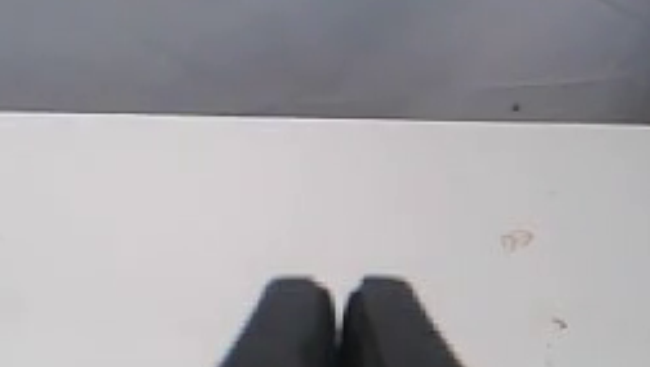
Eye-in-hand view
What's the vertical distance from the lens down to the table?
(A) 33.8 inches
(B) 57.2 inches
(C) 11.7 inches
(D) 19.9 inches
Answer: C
